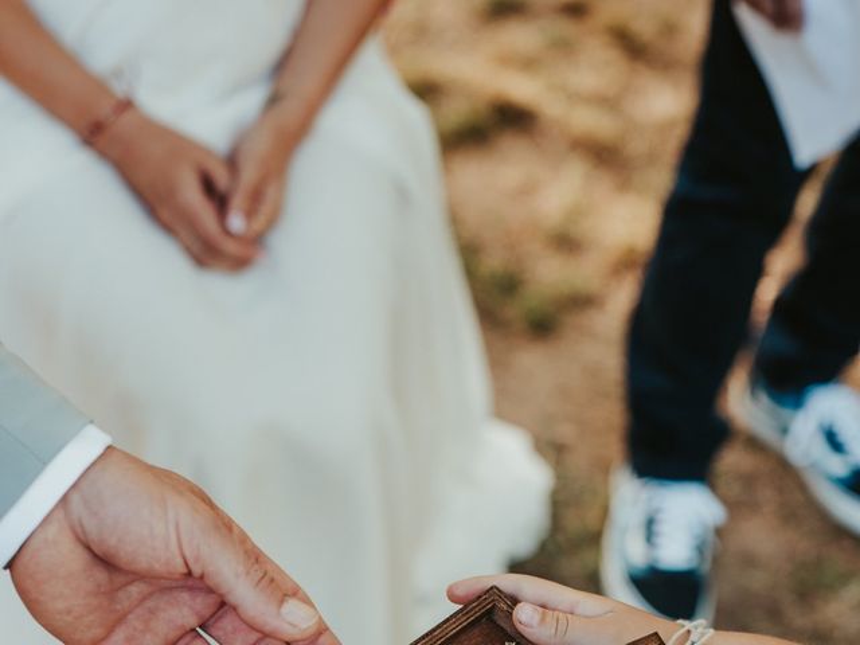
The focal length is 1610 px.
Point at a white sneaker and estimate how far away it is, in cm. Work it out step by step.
Pixel: (661, 546)
Opposite edges: (649, 479), (675, 618)
Size in the image = √((675 - 649)² + (618 - 479)²) = 141 px
Real size ≈ 16.9 cm
Depth = focal length · real size / size in the image = 1610 · 16.9 / 141 = 193.0 cm
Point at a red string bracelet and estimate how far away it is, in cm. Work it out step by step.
Pixel: (106, 120)
Opposite edges: (83, 141), (129, 98)
Size in the image = √((129 - 83)² + (141 - 98)²) = 63 px
Real size ≈ 5.9 cm
Depth = focal length · real size / size in the image = 1610 · 5.9 / 63 = 150.8 cm
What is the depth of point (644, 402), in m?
1.866
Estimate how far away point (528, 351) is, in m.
2.146
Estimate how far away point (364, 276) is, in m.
1.538
